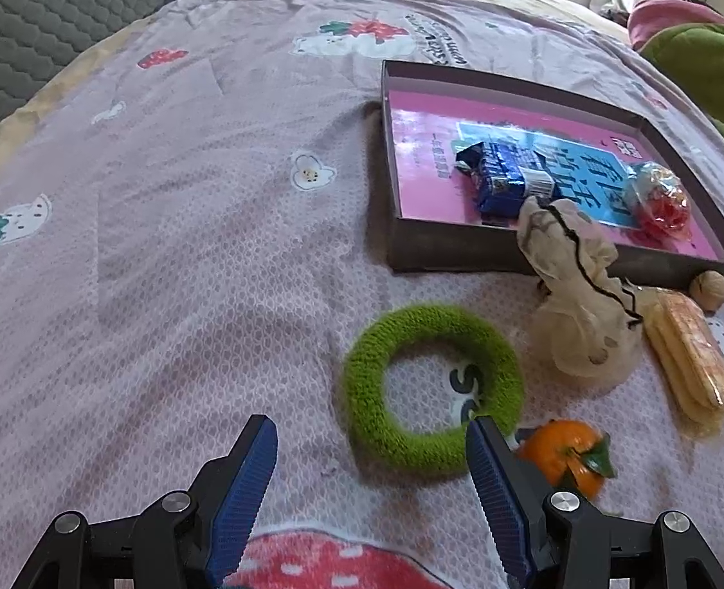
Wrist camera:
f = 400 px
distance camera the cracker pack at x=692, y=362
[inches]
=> 5.8 in
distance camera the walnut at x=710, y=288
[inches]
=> 7.6 in
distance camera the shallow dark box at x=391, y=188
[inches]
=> 8.2 in
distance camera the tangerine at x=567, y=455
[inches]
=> 5.0 in
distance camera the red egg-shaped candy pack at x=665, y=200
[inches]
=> 8.5 in
